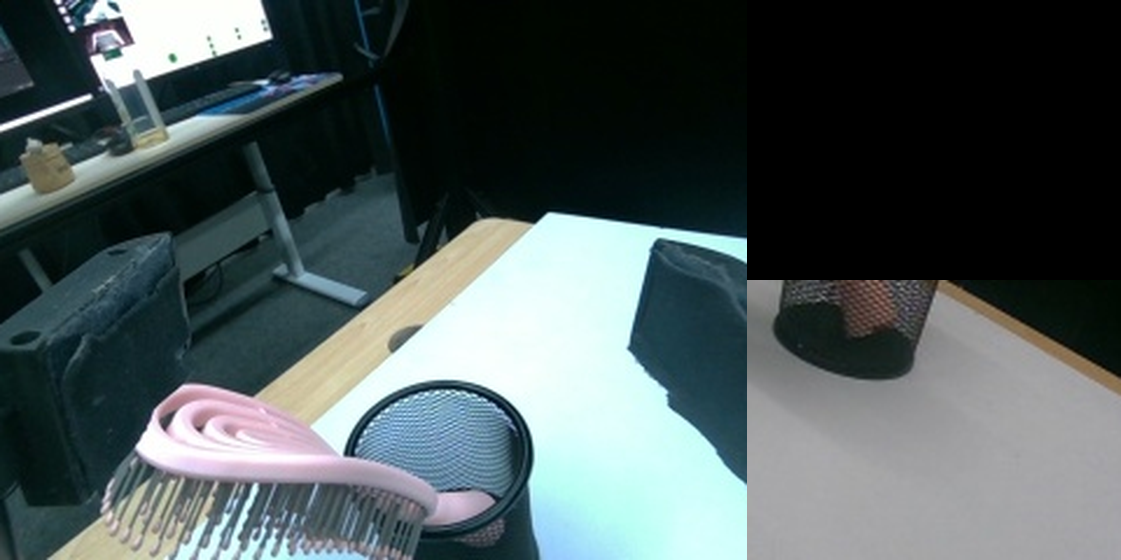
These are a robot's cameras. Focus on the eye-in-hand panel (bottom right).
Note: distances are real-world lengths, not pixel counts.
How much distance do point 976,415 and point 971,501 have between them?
8.3 cm

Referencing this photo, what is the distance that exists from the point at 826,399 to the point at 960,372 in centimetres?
11.0

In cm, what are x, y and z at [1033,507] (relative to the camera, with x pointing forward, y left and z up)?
(27.2, -4.7, -4.1)

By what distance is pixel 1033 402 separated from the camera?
1.221 feet

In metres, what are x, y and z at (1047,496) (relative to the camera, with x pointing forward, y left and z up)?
(0.283, -0.055, -0.038)

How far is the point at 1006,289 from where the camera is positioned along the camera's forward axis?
1.888m

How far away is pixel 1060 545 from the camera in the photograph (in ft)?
0.831

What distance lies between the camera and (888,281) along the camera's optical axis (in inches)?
11.81

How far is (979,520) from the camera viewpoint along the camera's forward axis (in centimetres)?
24.9

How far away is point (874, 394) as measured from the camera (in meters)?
0.314

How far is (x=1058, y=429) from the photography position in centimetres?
35.1

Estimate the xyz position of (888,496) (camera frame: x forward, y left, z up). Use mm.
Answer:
(243, 19, -32)

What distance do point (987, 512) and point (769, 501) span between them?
0.094 metres

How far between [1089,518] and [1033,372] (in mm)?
159

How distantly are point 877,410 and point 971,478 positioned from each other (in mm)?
62

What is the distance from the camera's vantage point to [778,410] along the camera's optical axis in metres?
0.270

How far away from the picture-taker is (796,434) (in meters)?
0.258
